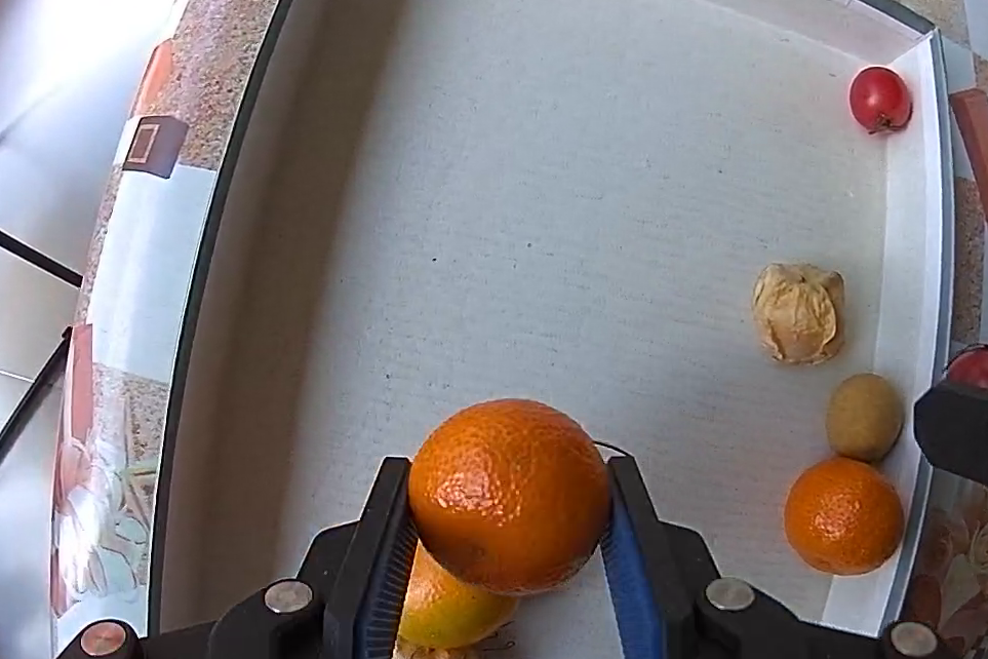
(1) Is the orange at pixel 507,487 more than 20 mm wide from edge to edge?
Solution: yes
(2) Relative to the tan fruit at pixel 866,408, which way is the orange at pixel 507,487 in the photo: right or left?
Solution: left
(3) Answer right or left: where is the white tray at pixel 535,125 relative to the tan fruit at pixel 866,408 in the photo?
Solution: left
(4) Is the tan fruit at pixel 866,408 farther from or closer to the camera than the orange at pixel 507,487? State which.
Solution: farther
(5) The orange at pixel 507,487 stays put; to reach it, must the white tray at pixel 535,125 move farther from the camera or closer to it?
Solution: closer
